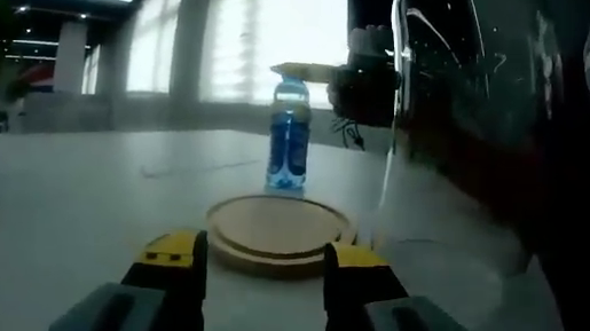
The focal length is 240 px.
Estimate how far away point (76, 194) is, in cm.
26.5
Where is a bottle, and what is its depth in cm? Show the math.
Location: (290, 109)
Opposite edges: (271, 132), (308, 134)
Apparent size = √((308 − 271)² + (134 − 132)²) = 37 px
Physical size ≈ 6.4 cm
Distance = focal length × physical size ÷ apparent size = 240 × 6.4 ÷ 37 = 41.5 cm
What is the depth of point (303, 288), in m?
0.163
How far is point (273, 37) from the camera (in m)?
1.790
